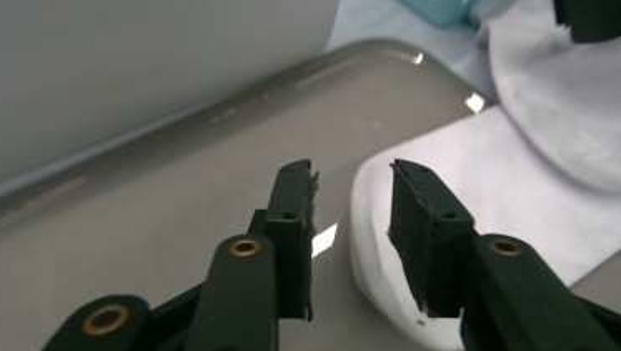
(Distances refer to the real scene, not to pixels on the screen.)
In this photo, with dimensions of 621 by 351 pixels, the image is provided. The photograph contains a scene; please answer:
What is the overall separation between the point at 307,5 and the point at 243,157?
0.075 m

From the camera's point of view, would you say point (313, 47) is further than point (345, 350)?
Yes

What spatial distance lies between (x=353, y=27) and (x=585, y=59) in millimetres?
125

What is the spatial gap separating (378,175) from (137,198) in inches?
3.77

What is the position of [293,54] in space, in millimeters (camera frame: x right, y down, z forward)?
(-8, -62, 184)

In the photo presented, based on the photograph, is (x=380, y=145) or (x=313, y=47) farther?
(x=313, y=47)

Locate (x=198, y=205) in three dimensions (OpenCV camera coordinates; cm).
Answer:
(-4.5, 1.2, 14.5)

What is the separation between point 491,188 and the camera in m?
0.148

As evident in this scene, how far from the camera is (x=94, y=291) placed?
4.89 inches

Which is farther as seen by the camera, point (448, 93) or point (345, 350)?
point (448, 93)

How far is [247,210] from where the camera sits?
14.6 cm

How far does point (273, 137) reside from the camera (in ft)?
0.549

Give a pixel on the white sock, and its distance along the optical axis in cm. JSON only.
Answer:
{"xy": [493, 177], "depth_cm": 15.2}

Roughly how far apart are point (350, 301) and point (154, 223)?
8.0 centimetres

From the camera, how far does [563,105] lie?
0.180m

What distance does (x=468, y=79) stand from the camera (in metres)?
0.205

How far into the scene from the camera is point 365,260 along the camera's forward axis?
0.377ft

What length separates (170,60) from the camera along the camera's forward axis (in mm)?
143
